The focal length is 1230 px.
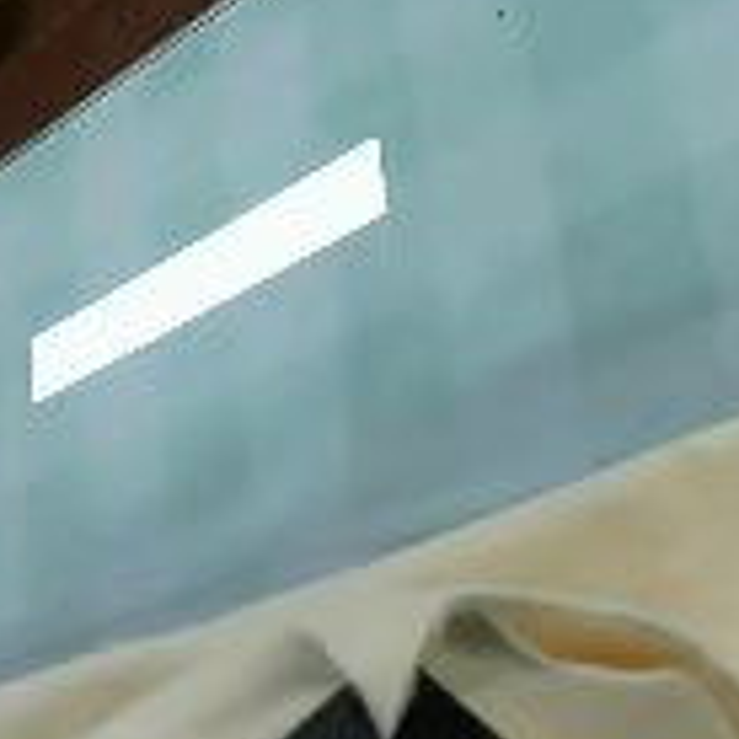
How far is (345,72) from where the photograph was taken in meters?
0.410

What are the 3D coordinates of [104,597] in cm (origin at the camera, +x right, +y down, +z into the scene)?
(-9.3, 8.0, 42.7)

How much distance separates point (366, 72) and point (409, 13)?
22mm

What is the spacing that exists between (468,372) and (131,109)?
20.5 cm

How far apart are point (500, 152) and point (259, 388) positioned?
0.357ft

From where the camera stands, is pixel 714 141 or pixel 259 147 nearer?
pixel 714 141

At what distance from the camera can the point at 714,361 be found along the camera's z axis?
0.303 m

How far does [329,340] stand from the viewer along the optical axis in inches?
15.26

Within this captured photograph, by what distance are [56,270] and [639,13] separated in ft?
0.838

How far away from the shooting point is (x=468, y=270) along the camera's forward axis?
1.179ft

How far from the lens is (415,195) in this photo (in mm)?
379

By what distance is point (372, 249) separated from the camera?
1.264 feet

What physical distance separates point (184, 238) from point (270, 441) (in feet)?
0.306

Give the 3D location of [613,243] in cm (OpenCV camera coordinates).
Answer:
(6.5, -3.3, 33.0)

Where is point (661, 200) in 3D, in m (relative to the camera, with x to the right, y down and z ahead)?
(0.076, -0.044, 0.324)

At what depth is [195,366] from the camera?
0.425 metres

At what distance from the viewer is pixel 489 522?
318mm

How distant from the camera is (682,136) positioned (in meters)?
0.324

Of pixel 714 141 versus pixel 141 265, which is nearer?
pixel 714 141

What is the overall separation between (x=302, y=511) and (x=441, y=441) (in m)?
0.055
